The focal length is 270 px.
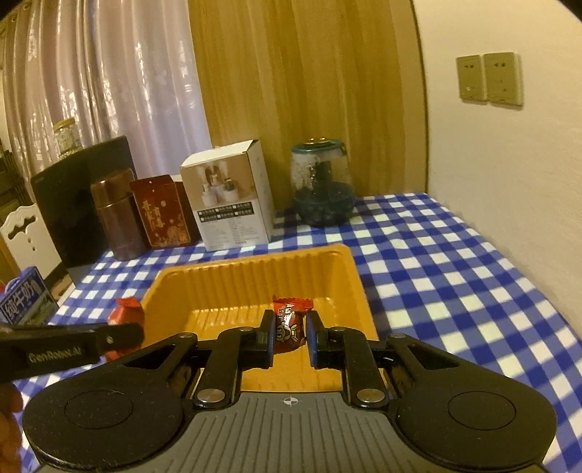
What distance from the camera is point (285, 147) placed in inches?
22.71

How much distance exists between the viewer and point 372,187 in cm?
63.6

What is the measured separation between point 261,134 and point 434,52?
0.445 metres

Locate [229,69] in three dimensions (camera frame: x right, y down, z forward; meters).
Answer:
(-0.131, -0.391, 0.479)

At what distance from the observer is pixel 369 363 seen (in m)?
0.071

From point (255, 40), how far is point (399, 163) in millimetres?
443

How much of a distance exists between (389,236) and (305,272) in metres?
0.209

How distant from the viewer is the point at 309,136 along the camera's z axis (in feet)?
1.861

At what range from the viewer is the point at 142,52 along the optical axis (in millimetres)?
1036

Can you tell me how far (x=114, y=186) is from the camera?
0.493 m

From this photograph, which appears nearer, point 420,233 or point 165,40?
point 420,233

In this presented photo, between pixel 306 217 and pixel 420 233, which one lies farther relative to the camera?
pixel 306 217

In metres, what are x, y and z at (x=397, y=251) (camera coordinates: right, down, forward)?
(0.182, -0.001, 0.438)

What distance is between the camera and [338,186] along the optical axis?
50.1 cm

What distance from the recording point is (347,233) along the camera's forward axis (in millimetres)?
517

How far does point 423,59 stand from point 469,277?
1.673 feet

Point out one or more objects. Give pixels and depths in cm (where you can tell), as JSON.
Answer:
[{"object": "milk carton", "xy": [27, 298]}, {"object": "dark red candy", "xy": [289, 320], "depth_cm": 14.0}]

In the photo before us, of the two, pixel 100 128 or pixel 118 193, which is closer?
pixel 118 193
